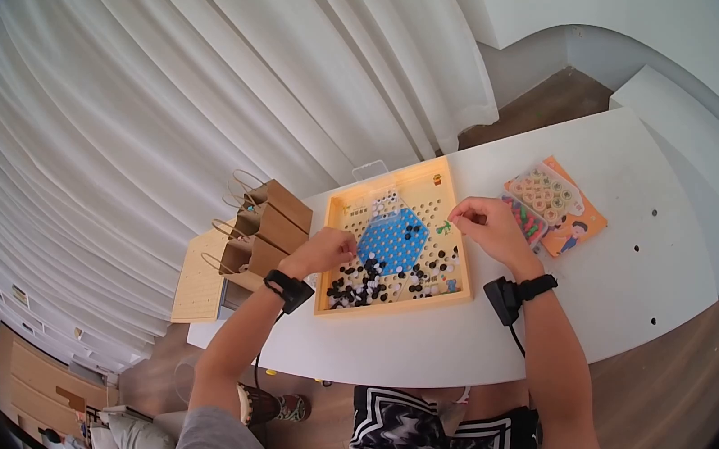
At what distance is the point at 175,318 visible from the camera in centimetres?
63.8

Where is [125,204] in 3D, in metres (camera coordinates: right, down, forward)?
(-1.052, -0.061, 0.908)

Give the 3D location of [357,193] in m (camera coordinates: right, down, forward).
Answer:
(-0.005, -0.073, 0.657)

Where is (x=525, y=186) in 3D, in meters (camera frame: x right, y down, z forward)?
(0.300, -0.063, 0.431)

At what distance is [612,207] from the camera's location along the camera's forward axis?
33.0 cm

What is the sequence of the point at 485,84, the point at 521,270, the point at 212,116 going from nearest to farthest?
the point at 521,270
the point at 212,116
the point at 485,84

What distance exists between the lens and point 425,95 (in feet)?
3.14

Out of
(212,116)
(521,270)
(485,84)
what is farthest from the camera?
(485,84)

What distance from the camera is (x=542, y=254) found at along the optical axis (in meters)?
0.38

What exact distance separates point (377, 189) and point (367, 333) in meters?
0.32

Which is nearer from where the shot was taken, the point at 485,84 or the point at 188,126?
the point at 188,126

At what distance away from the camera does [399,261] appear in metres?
0.52

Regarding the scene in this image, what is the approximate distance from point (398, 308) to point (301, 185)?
76.2 centimetres

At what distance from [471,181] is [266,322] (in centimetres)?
49.5

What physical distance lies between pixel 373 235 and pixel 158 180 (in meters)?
0.95

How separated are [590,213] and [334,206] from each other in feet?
1.86

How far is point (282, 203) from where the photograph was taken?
0.64 metres

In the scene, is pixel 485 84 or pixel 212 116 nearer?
pixel 212 116

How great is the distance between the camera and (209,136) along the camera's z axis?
87.9 centimetres

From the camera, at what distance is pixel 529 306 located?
30.6 cm

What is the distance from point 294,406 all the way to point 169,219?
3.298ft

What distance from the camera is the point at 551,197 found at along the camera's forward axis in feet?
1.29
